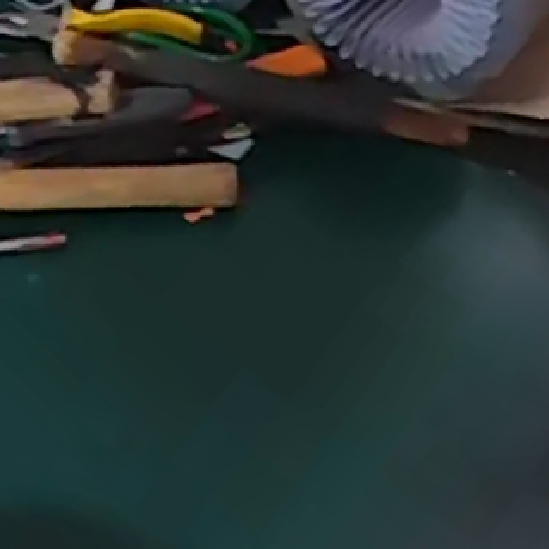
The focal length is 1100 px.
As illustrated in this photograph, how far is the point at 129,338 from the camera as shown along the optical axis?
0.546 meters

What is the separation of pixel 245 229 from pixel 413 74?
0.468 feet

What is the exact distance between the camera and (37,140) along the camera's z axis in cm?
58.9

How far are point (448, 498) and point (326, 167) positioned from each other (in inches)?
7.88

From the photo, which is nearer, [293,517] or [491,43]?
[293,517]

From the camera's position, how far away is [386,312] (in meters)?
0.560

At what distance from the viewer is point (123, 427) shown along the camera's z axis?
526 mm

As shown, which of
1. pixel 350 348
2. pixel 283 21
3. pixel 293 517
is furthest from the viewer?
pixel 283 21

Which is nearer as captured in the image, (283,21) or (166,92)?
(166,92)

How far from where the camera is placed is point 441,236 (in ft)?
1.926

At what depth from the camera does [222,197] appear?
569mm

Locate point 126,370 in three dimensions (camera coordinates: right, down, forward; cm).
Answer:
(-7.2, 4.6, 54.0)

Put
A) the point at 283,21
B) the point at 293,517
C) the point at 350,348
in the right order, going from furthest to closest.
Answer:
the point at 283,21 > the point at 350,348 > the point at 293,517

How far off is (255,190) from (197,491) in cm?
17.8

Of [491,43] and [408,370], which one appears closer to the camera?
[408,370]

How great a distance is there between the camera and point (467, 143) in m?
0.618

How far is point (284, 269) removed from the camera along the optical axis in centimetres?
57.4

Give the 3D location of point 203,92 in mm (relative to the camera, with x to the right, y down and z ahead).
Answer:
(-39, -102, 611)

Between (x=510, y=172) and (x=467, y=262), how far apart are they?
0.069m

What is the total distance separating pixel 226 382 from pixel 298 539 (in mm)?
84

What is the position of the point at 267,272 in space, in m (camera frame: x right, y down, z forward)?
(-0.004, -0.001, 0.575)

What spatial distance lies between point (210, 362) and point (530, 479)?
15.4cm

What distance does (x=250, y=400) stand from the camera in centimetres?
53.4
